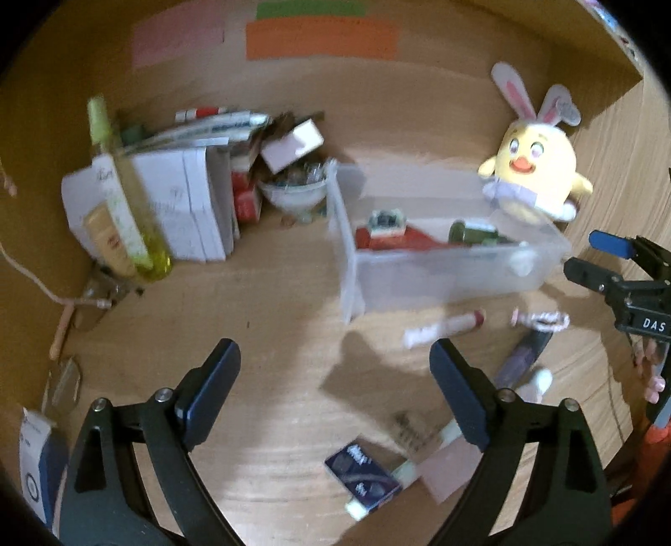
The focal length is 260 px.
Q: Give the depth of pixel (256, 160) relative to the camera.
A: Somewhere near 287 millimeters.
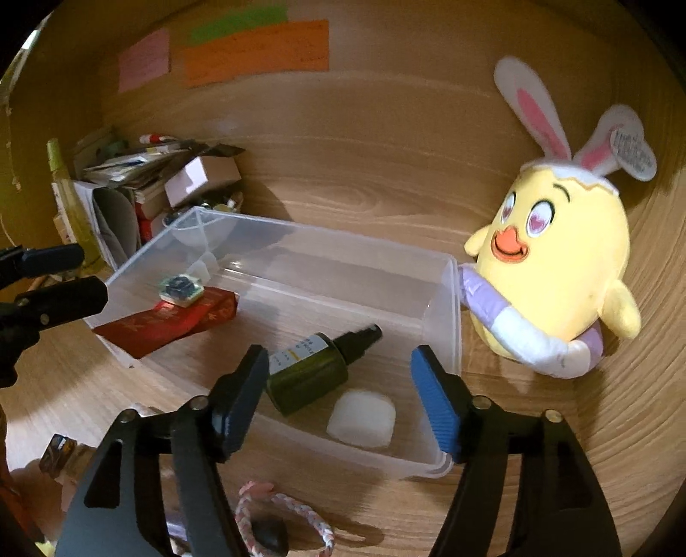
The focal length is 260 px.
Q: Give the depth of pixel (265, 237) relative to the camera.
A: Somewhere near 235 millimeters.
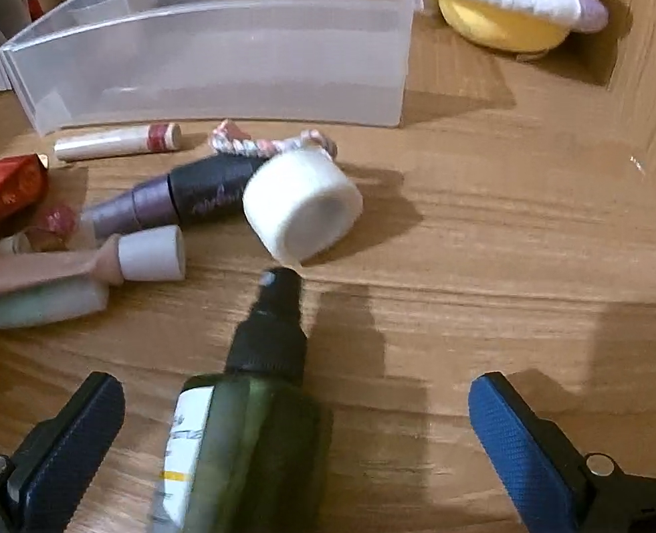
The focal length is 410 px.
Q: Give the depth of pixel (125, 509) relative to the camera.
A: Somewhere near 102 millimeters.
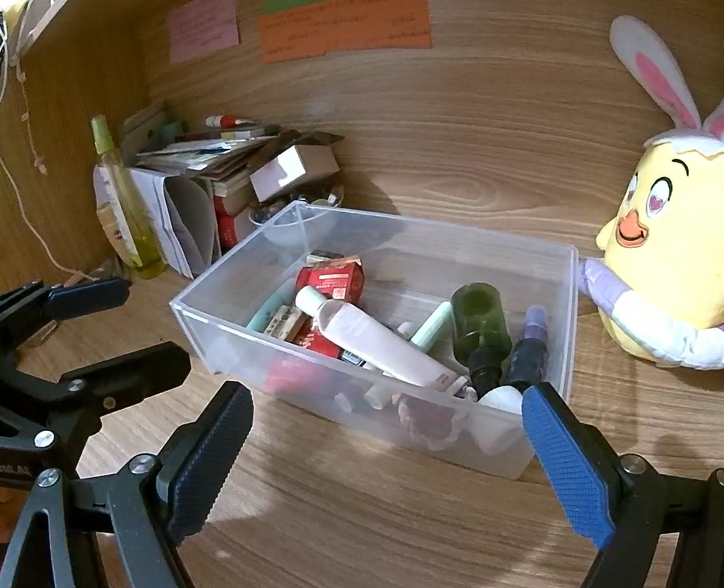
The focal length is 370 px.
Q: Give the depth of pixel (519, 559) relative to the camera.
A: Somewhere near 150 millimeters.
